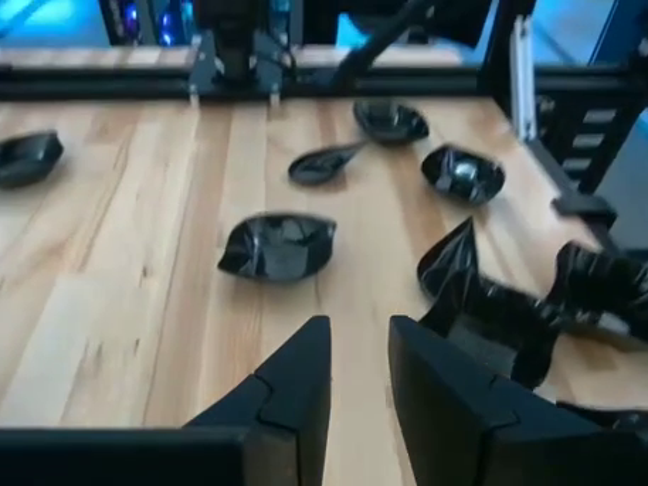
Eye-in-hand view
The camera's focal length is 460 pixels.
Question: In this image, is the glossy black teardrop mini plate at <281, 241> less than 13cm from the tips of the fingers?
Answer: No.

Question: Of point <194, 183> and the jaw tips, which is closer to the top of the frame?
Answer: Point <194, 183>.

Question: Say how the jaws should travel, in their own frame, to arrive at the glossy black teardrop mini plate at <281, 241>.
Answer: Left by 4.4cm, down by 6.2cm and forward by 27.0cm.

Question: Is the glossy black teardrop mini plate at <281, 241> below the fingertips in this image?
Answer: No.

